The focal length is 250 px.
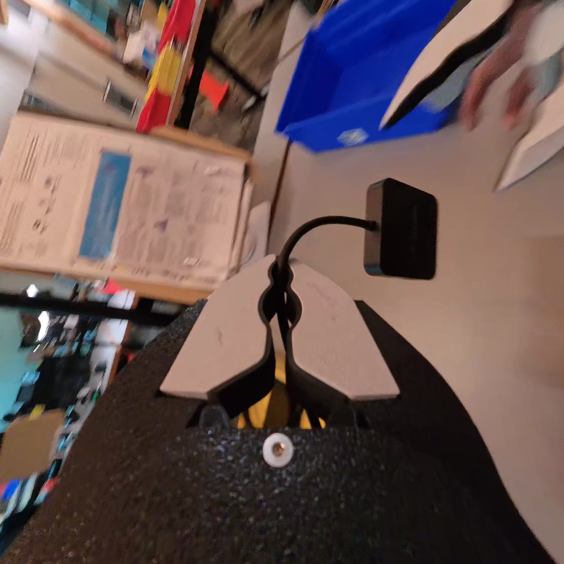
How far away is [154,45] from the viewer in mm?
1908

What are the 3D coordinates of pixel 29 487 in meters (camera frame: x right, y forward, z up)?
(-3.301, 3.218, -2.684)

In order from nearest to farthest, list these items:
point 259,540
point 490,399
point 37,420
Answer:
point 259,540
point 490,399
point 37,420

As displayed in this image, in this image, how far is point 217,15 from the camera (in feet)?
13.46

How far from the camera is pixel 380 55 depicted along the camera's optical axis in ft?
1.54

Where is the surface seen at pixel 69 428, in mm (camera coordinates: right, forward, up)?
(-1264, 1463, -869)

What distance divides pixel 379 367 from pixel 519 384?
0.946ft

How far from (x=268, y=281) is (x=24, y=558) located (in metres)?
0.09

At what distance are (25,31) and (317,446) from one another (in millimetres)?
8469

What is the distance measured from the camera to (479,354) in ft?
0.91

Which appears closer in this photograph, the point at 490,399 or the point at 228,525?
the point at 228,525

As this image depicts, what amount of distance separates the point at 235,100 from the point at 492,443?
3.50 m

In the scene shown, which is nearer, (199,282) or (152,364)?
(152,364)

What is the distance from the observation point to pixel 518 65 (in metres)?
0.30

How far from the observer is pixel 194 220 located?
1.642 feet

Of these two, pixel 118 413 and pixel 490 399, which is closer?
pixel 118 413

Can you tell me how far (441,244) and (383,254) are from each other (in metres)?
0.23

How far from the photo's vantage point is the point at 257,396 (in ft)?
0.24

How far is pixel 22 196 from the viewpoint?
44.3cm

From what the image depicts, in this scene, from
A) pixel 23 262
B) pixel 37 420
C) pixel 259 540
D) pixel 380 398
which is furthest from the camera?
pixel 37 420

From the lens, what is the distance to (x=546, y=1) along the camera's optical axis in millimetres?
151

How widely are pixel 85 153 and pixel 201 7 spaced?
6.331 feet

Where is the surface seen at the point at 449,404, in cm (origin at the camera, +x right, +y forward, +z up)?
(4.1, 6.1, -3.0)
